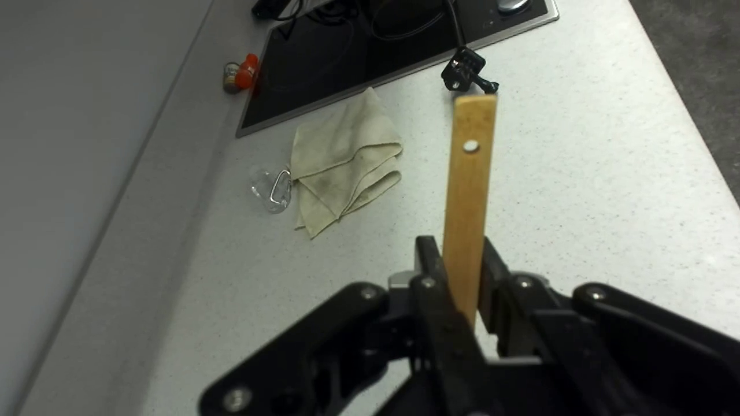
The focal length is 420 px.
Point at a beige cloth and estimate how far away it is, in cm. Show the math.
Location: (345, 172)
Opposite edges: (296, 187), (396, 132)
Size in the image = √((396 − 296)² + (187 − 132)²) = 114 px
Physical size ≈ 14.6 cm
Distance from the camera = focal length × physical size / size in the image = 420 × 14.6 / 114 = 53.8 cm
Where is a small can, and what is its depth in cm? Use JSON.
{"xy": [232, 88], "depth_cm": 77.8}
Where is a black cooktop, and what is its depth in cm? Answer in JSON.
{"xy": [358, 42], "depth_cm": 67.3}
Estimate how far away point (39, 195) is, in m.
0.511
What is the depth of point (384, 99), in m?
0.566
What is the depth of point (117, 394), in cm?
50.1
